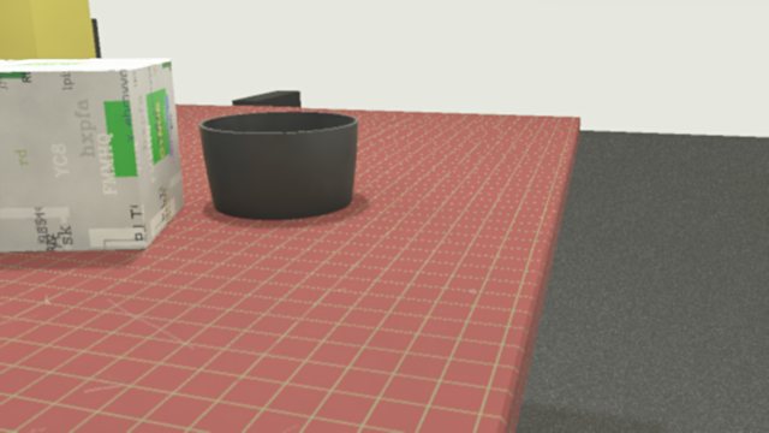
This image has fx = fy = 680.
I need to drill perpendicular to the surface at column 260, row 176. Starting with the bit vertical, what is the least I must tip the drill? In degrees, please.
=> 84 degrees
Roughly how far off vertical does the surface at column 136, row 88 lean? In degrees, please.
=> 0 degrees
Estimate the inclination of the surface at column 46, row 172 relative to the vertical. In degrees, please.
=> 0 degrees
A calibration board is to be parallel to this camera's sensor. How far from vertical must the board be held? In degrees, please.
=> 16 degrees
